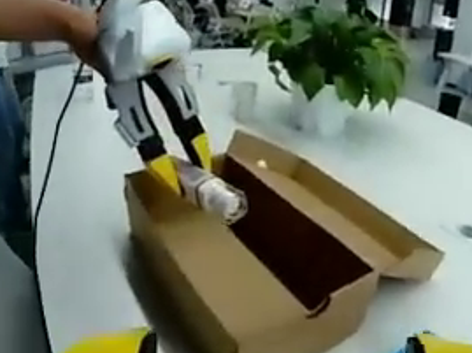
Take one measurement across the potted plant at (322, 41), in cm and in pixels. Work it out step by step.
Physical size ~ 24.5 cm
Edge pixels: (302, 7), (360, 104)
Size in pixels = sqrt((360 - 302)**2 + (104 - 7)**2) = 113 px
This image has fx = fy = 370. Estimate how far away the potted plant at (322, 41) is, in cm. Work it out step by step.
Distance = focal length * physical size / size in pixels = 370 * 24.5 / 113 = 80.2 cm
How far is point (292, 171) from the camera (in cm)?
62.6
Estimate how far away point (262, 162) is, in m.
0.580
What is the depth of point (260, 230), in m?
0.471
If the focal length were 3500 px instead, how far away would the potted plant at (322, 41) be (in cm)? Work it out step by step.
Distance = focal length * physical size / size in pixels = 3500 * 24.5 / 113 = 758.8 cm
